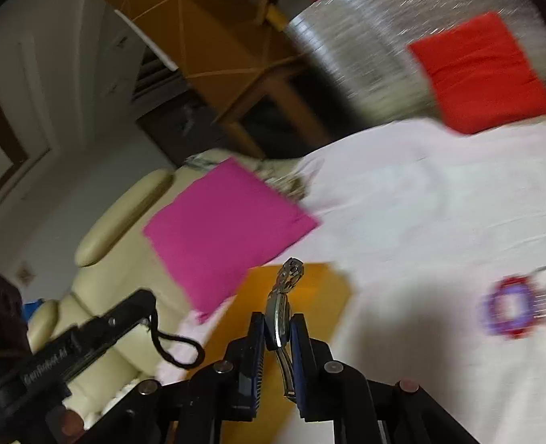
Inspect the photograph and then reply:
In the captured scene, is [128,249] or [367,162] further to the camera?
[128,249]

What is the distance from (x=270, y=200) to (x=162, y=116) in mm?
4672

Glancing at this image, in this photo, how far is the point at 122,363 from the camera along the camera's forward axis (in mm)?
639

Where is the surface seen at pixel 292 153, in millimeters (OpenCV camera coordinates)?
(84, -306, 1064)

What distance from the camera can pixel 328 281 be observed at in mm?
282

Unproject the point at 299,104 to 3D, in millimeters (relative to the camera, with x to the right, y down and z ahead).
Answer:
(102, -460, 882)

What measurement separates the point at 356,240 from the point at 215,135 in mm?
4460

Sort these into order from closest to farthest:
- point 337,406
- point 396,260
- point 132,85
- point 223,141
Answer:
point 337,406 < point 396,260 < point 132,85 < point 223,141

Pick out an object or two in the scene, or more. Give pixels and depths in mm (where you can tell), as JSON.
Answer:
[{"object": "beaded bracelets", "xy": [511, 309]}, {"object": "metal watch", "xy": [282, 305], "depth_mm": 111}]

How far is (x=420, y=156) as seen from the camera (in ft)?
1.45

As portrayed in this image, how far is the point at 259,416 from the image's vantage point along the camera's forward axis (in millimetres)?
196

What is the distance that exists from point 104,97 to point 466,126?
394.4cm

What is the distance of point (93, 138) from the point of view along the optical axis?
3.29 m

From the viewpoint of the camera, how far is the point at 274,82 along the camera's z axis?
33.27 inches

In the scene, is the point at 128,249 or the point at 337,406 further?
the point at 128,249

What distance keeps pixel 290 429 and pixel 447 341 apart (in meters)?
0.20

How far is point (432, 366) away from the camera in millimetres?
167

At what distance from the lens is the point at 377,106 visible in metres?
0.88
